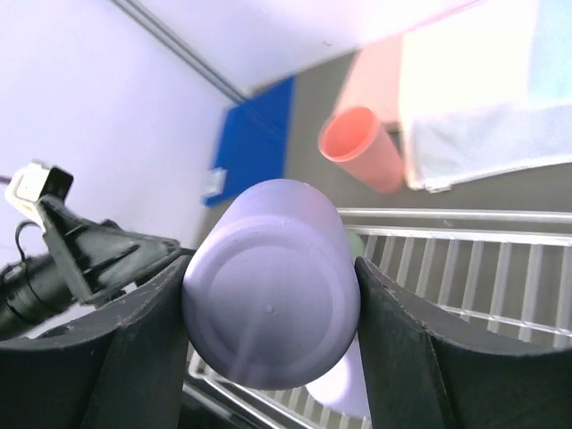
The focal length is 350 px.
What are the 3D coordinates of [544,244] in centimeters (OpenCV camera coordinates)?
(28.0, 2.9, 37.4)

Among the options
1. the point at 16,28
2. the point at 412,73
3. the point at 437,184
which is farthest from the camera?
the point at 16,28

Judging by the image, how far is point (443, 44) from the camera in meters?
0.562

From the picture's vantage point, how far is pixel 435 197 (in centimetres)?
48.4

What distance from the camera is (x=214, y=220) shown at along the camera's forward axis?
82.6cm

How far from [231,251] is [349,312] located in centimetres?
4.3

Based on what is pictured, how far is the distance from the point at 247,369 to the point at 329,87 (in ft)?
2.337

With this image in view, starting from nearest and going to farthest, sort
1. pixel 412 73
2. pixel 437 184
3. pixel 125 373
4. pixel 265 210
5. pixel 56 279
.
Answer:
pixel 125 373, pixel 265 210, pixel 56 279, pixel 437 184, pixel 412 73

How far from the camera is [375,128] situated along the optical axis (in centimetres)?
43.8

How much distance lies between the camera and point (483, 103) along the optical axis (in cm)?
47.0

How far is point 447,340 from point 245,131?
2.867ft

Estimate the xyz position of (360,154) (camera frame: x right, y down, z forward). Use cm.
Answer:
(9.4, -8.0, 44.1)

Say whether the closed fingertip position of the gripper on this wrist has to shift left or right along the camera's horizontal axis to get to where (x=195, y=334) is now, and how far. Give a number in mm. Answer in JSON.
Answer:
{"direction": "left", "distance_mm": 27}

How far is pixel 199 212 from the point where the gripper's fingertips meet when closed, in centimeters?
82.6

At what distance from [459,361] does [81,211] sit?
822 mm

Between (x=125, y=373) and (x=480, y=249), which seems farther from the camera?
(x=480, y=249)

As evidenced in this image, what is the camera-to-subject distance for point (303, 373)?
12.0 centimetres

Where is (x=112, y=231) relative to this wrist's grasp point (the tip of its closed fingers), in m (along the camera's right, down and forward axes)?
(-0.145, -0.008, 0.149)

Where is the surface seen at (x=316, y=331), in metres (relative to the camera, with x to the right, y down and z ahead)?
(0.010, 0.038, 0.116)

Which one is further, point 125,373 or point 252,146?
point 252,146

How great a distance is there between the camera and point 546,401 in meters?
0.045

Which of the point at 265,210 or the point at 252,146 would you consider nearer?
the point at 265,210

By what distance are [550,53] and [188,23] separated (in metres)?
0.724

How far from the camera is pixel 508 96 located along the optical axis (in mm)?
451

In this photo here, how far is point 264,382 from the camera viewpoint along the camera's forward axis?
4.81 inches

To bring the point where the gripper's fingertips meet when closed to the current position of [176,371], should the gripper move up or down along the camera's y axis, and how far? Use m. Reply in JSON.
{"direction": "down", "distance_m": 0.029}

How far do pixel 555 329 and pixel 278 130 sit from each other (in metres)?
0.622
